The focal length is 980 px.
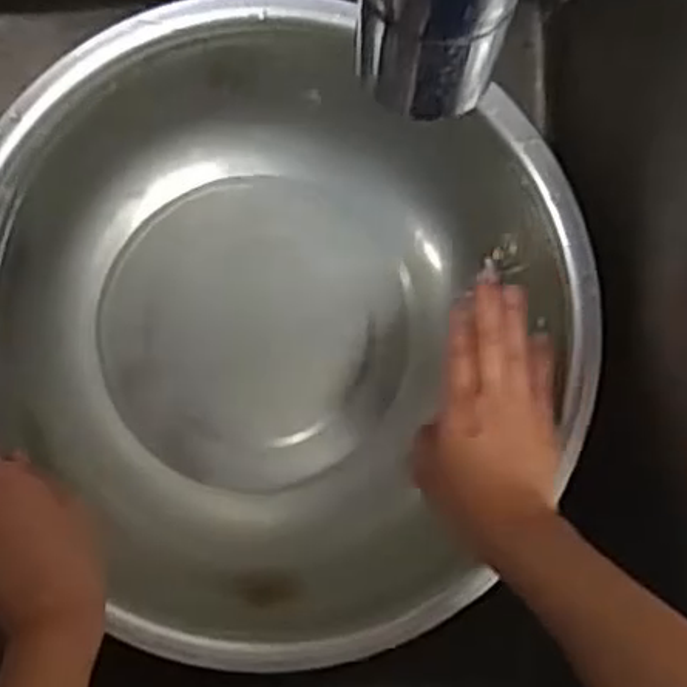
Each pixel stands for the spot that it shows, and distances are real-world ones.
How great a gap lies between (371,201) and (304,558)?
0.734 feet

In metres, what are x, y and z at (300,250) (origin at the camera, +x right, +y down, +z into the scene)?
(-0.027, -0.057, 0.600)

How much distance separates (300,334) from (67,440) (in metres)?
0.155

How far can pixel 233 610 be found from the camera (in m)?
0.604

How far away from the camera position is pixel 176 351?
23.61 inches

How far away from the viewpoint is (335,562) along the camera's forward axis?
610 millimetres

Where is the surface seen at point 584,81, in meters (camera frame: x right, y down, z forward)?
(0.148, -0.162, 0.608)

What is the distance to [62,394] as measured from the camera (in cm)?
58.6

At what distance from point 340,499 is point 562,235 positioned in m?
0.210

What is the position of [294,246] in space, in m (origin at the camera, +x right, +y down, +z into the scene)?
(-0.031, -0.060, 0.599)

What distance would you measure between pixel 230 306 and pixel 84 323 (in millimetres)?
91

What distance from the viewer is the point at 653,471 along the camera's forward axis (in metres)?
0.514

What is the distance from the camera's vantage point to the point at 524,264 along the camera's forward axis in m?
0.577

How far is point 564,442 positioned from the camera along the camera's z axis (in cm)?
57.4

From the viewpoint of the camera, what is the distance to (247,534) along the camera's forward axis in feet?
1.982

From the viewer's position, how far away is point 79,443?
584 mm

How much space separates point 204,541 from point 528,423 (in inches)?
8.24

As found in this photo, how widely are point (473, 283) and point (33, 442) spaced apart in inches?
10.92
